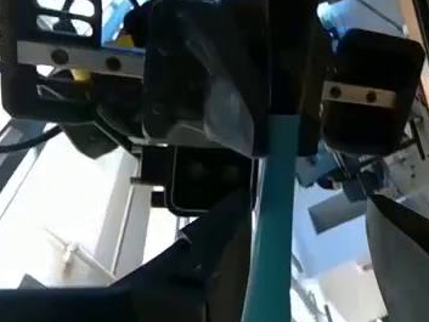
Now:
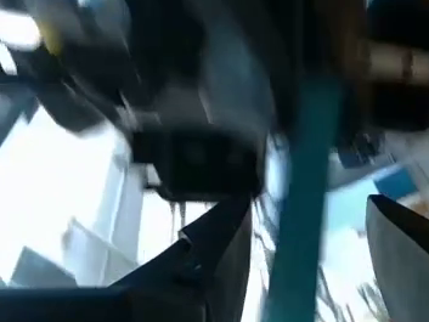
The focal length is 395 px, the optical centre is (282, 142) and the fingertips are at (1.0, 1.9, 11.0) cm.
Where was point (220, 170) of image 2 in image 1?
[216, 185]
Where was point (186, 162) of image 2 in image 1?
[187, 176]
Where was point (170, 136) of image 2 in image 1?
[176, 150]
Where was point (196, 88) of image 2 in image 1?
[202, 123]
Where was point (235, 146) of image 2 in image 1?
[228, 165]
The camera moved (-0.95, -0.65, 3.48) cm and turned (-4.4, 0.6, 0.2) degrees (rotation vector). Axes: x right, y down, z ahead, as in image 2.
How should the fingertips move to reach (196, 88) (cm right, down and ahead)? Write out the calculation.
In image 1: (202, 123)
Lens distortion: small
Corrected for the turn = (202, 123) rotated by (4.4, -0.6, -0.2) degrees = (197, 93)
Parallax in y = 93 - 88 = 5 px, too small to triangulate
Depth: about 12.5 cm
Right of the camera = (x - centre x) * depth / focal length = (196 - 282) * 12.5 / 395 = -2.7 cm
Down from the camera = (y - centre y) * depth / focal length = (88 - 142) * 12.5 / 395 = -1.7 cm
From the fingertips = (right, down, depth) - fingertips = (-2.7, -1.7, 12.5) - (1.0, 1.9, 11.0) = (-3.7, -3.6, 1.5) cm
Would the fingertips close on that exact spot? no
